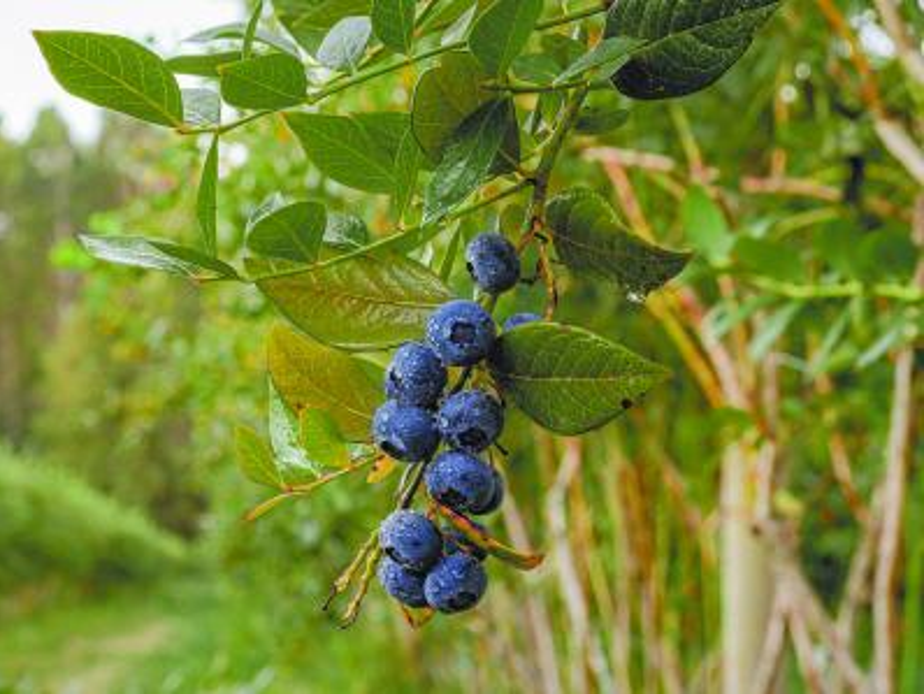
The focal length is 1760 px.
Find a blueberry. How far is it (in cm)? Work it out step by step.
Pixel: (460, 333)
Endpoints: (430, 319), (491, 347)
Apparent span = sqrt((491 - 430)^2 + (347 - 319)^2) = 67 px
Real span ≈ 1.4 cm
Distance from the camera = focal length * real span / apparent span = 1760 * 1.4 / 67 = 36.8 cm
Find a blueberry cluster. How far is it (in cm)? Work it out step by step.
Pixel: (449, 425)
Endpoints: (421, 606), (481, 235)
Apparent span = sqrt((481 - 421)^2 + (606 - 235)^2) = 376 px
Real span ≈ 8.3 cm
Distance from the camera = focal length * real span / apparent span = 1760 * 8.3 / 376 = 38.9 cm
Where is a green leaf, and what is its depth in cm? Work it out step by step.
Pixel: (358, 300)
Endpoints: (258, 286), (446, 300)
Apparent span = sqrt((446 - 258)^2 + (300 - 286)^2) = 189 px
Real span ≈ 4.5 cm
Distance from the camera = focal length * real span / apparent span = 1760 * 4.5 / 189 = 41.9 cm
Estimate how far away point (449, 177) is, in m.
0.396
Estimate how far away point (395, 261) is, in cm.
41.6
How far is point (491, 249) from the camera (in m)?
0.398
